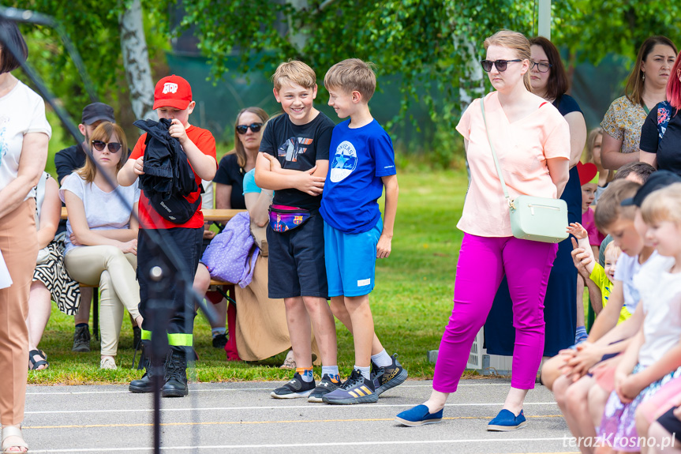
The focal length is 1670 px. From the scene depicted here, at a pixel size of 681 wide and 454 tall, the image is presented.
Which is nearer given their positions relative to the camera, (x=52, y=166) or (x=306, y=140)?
(x=306, y=140)

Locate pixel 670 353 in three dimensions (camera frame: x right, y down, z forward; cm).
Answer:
(108, 42, 549)

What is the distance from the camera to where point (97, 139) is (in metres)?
11.8

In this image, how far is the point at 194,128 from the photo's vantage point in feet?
33.4

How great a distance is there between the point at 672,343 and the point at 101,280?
22.4 feet

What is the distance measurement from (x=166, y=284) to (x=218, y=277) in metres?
6.35

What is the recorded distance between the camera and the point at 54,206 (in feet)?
38.7

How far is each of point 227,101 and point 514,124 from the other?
99.0ft

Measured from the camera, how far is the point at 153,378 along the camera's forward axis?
5.46 meters

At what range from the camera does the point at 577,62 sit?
35.6m

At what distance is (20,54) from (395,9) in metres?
11.2

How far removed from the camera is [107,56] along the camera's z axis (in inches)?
931

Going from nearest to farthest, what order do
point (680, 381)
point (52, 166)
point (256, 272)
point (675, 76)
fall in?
point (680, 381)
point (675, 76)
point (256, 272)
point (52, 166)

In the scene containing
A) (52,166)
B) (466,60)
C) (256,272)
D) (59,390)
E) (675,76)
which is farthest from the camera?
(52,166)

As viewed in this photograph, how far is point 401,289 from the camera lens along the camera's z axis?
19.1m

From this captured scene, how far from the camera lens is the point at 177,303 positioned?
9531mm

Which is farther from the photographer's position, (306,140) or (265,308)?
(265,308)

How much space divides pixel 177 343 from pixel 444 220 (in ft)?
71.7

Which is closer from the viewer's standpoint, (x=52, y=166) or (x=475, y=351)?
(x=475, y=351)

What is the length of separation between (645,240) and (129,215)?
7076 millimetres

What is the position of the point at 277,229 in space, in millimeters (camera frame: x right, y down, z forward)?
(-369, 14, 9773)

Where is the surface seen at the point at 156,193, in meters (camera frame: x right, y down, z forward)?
(-1.08, -0.19, 9.77)

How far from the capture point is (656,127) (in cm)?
854
